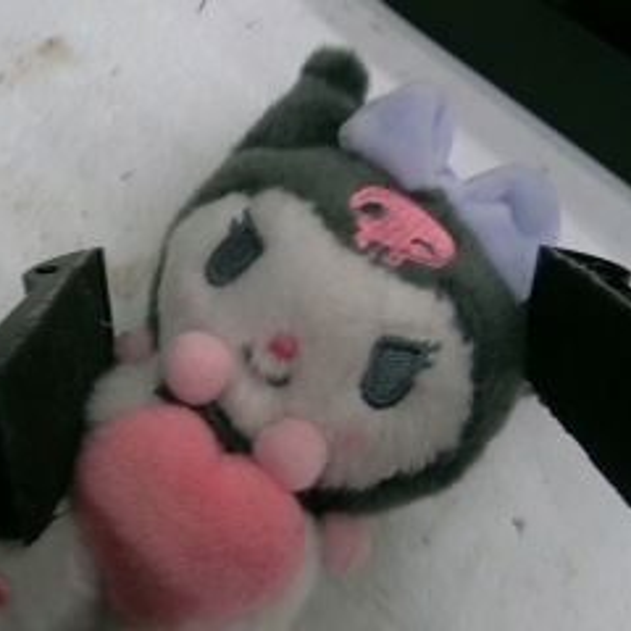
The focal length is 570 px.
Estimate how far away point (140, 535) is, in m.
0.07
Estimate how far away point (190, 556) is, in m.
0.07
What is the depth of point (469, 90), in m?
0.18
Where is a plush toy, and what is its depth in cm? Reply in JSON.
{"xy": [303, 400], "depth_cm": 7.7}
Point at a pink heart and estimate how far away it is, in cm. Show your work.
Location: (193, 524)
Opposite edges: (92, 552), (266, 479)
Apparent span = sqrt((266 - 92)^2 + (552 - 479)^2) = 189 px
Real span ≈ 2.3 cm
Distance = focal length * real span / apparent span = 570 * 2.3 / 189 = 6.9 cm
